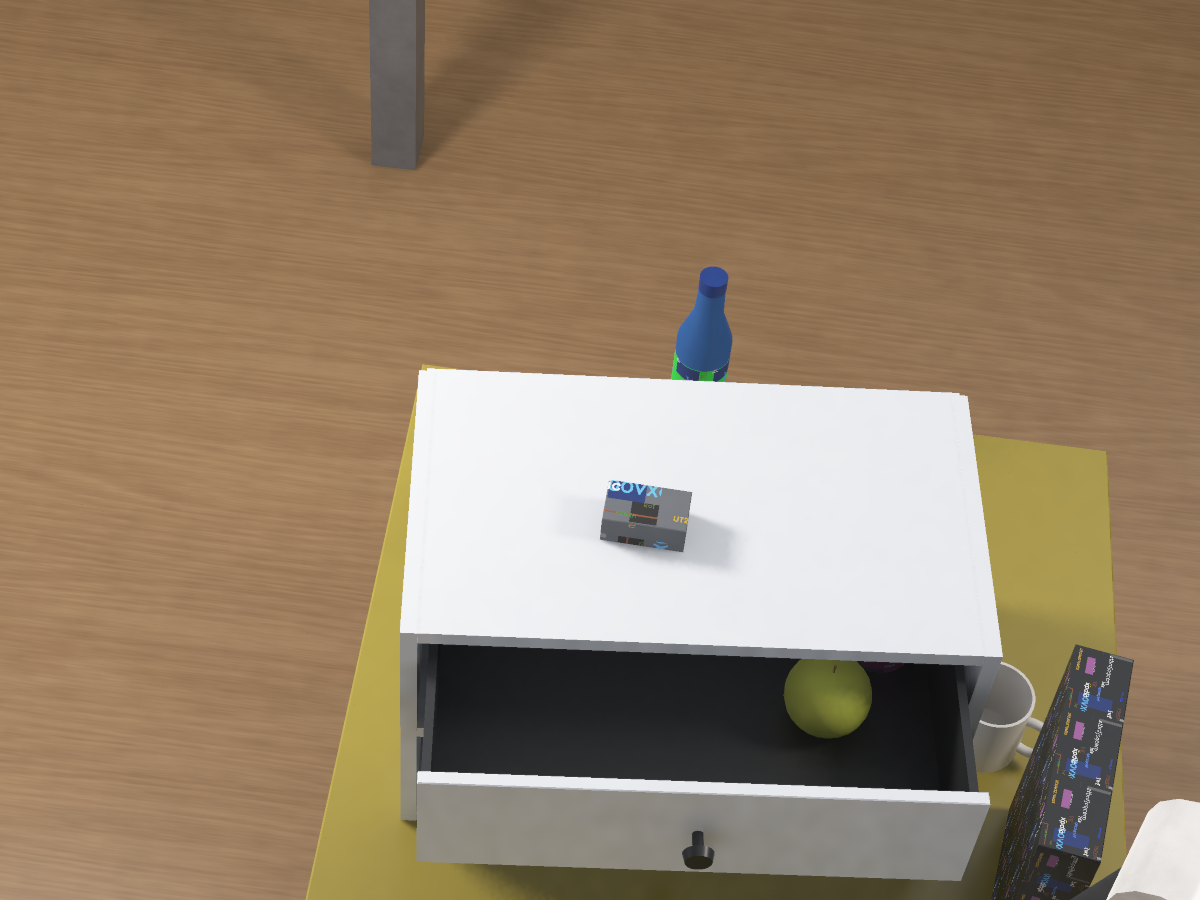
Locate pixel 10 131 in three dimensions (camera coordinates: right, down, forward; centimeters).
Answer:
(-96.3, -52.0, 363.7)

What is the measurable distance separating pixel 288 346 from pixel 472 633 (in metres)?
1.535

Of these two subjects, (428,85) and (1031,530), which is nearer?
(1031,530)

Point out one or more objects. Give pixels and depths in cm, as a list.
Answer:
- box (1067, 784): 189.4 cm

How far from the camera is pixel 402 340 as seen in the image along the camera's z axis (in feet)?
11.157

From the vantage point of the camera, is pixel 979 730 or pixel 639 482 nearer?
pixel 639 482

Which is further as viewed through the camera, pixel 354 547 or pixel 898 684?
pixel 354 547

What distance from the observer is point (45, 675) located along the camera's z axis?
9.757 feet

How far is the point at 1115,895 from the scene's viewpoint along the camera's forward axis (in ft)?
5.309

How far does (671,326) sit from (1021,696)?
4.401ft

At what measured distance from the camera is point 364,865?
2.123 m

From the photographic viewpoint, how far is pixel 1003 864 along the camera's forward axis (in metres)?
2.114

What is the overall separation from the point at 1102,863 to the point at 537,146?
1868 millimetres

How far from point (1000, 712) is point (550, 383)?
0.587 meters

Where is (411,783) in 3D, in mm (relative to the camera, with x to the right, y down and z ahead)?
(-178, 315, 2105)

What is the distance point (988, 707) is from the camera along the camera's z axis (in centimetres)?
227.9

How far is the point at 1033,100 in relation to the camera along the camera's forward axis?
3855 millimetres

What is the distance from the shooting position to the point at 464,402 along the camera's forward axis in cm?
208.6
